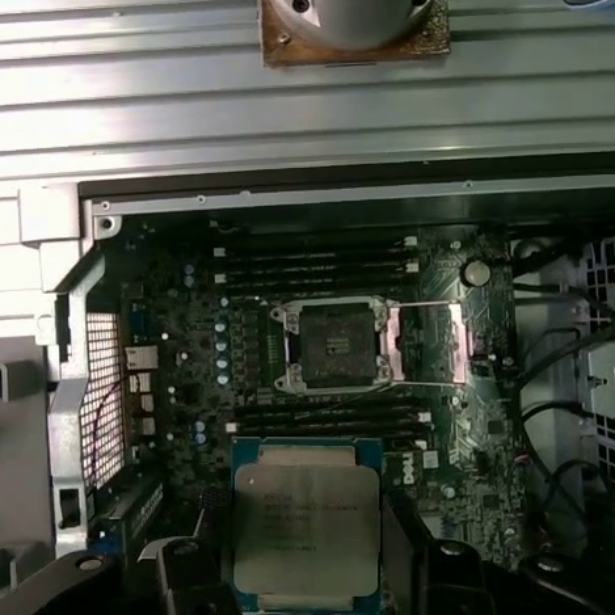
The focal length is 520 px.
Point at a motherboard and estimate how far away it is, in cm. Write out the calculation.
Location: (349, 332)
Edge pixels: (129, 387), (503, 396)
Size in pixels = sqrt((503 - 129)^2 + (396 - 387)^2) = 374 px
Real size ≈ 29.0 cm
Distance from the camera = focal length * real size / size in pixels = 520 * 29.0 / 374 = 40.3 cm
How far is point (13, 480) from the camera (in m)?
0.429
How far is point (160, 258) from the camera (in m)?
0.416
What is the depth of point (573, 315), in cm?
42.4
